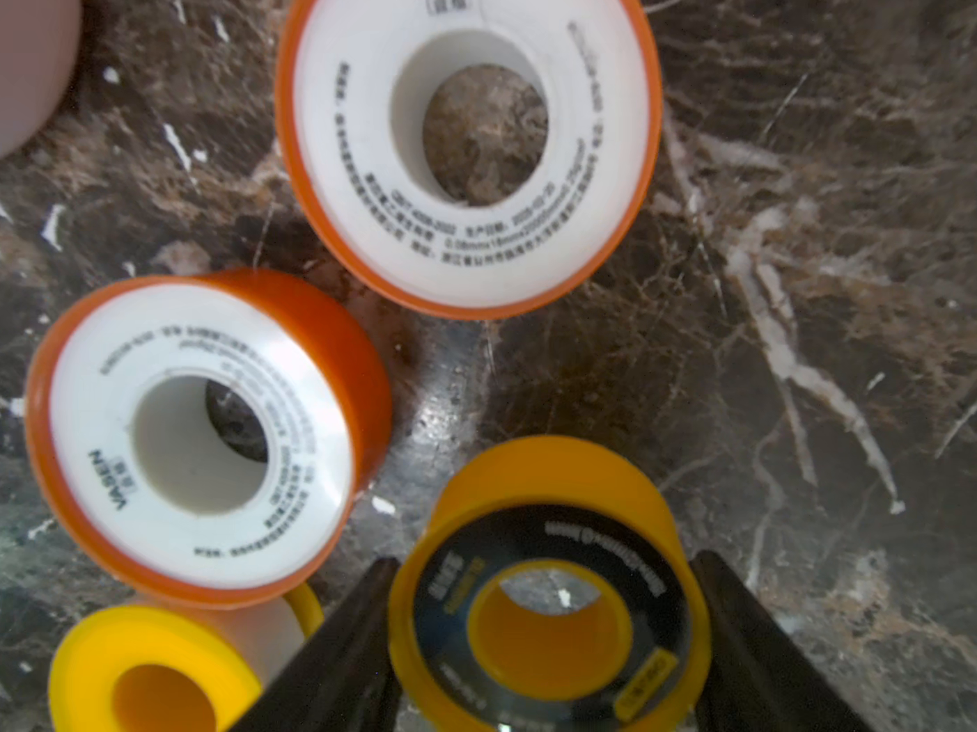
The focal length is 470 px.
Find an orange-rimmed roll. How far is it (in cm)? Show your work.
Pixel: (211, 527)
Edge pixels: (196, 277), (225, 607)
Span in the image = √((225 − 196)² + (607 − 277)²) = 331 px
Actual span ≈ 7.2 cm
Depth = focal length × actual span / span in the image = 470 × 7.2 / 331 = 10.2 cm
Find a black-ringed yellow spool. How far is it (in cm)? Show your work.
Pixel: (545, 504)
Edge pixels: (393, 584), (697, 584)
Span in the image = 697 − 393 = 304 px
Actual span ≈ 5.2 cm
Depth = focal length × actual span / span in the image = 470 × 5.2 / 304 = 8.0 cm
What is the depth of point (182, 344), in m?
0.099
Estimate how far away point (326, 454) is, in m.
0.102
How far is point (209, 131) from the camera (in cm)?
11.3
